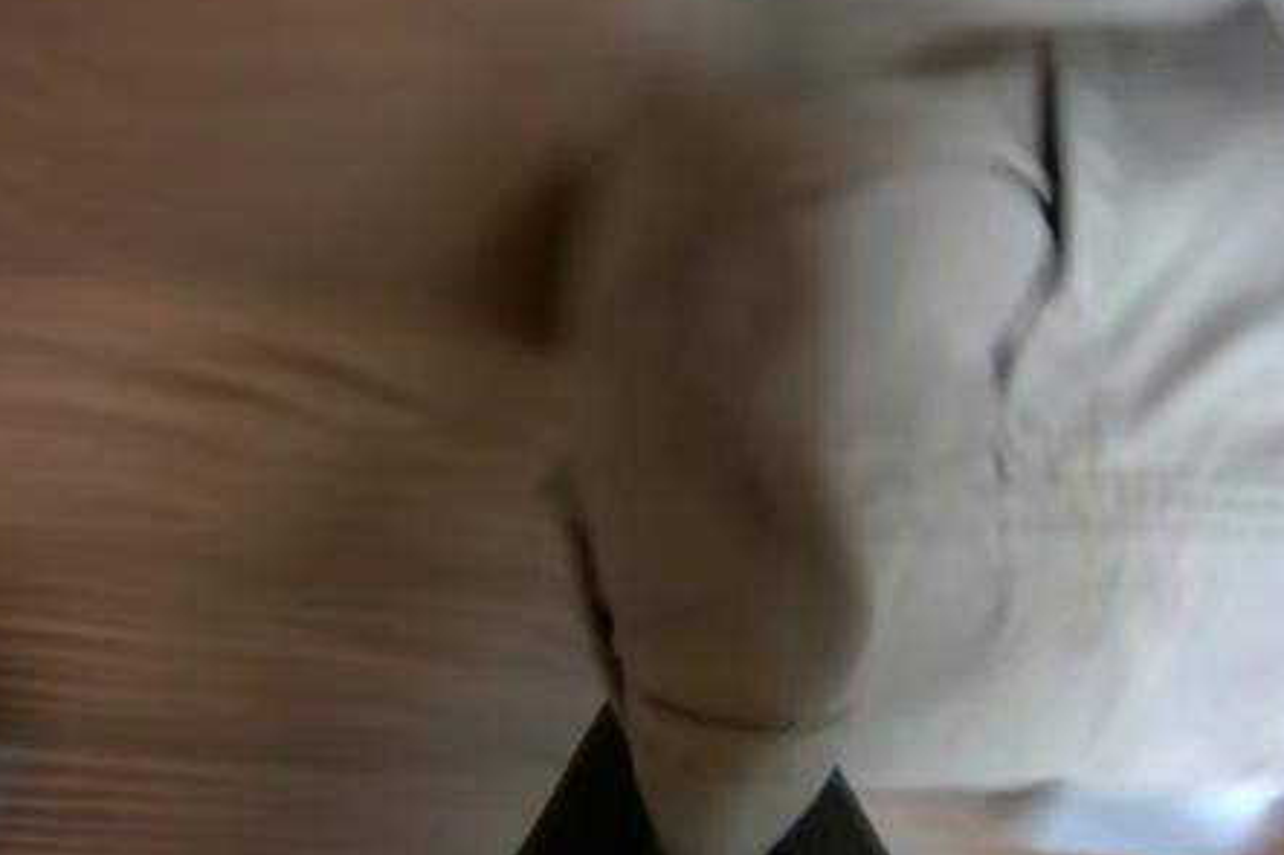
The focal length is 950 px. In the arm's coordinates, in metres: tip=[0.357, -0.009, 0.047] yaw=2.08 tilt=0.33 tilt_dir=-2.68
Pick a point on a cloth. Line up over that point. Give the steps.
Cloth: pixel (766, 444)
Going straight down, the gripper lands at: (698, 548)
Error right in the image ≈ 0.010 m
Error up in the image ≈ 0.018 m
Image right, in the arm's axes = (cos(yaw), sin(yaw)) = (cos(2.08), sin(2.08)) = (-0.487, 0.873)
Image up, in the arm's axes = (-sin(yaw), cos(yaw)) = (-0.873, -0.487)
Move = error right * image right + error up * image up = 0.010 * (-0.487, 0.873) + 0.018 * (-0.873, -0.487) = (-0.021, 0.000) m
New position = tip + move = (0.357, -0.009) + (-0.021, 0.000) = (0.336, -0.009) m
Length of the move = sqrt((-0.021)^2 + 0.000^2) = 0.021 m
Lined up to begin with (within 0.02 m)? 0.021 >= 0.02, so no
